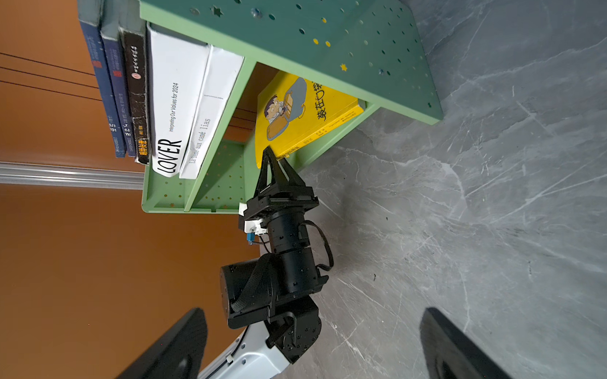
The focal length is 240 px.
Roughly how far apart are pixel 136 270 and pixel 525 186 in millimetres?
948

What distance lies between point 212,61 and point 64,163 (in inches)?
33.36

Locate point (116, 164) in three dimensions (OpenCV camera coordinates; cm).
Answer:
(-59.8, -7.6, 80.1)

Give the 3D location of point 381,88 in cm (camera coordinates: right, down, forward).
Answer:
(8.7, -10.6, 26.5)

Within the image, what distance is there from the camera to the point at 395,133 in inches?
15.75

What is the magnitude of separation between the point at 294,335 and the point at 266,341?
0.04 metres

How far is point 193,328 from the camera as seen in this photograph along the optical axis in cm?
8.9

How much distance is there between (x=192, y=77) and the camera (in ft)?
0.71

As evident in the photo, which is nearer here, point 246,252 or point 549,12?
point 549,12

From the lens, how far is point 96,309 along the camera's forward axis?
27.81 inches

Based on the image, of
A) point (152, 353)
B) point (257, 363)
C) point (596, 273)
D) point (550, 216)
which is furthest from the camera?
point (257, 363)

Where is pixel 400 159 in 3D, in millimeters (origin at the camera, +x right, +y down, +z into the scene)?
(158, -45, 389)

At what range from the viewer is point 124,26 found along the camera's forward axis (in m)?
0.16

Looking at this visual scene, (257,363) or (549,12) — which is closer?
(549,12)

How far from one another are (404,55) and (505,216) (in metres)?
0.22

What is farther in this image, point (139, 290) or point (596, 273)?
point (139, 290)

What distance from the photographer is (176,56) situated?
0.633 ft

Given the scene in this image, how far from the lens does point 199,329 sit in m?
0.09

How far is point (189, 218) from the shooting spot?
0.91m

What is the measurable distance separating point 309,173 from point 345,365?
0.40m

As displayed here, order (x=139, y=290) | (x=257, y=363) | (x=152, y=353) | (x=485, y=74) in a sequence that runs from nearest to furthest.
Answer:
(x=152, y=353) < (x=485, y=74) < (x=257, y=363) < (x=139, y=290)

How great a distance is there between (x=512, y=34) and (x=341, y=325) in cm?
50.2

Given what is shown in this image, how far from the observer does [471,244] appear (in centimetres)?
29.2
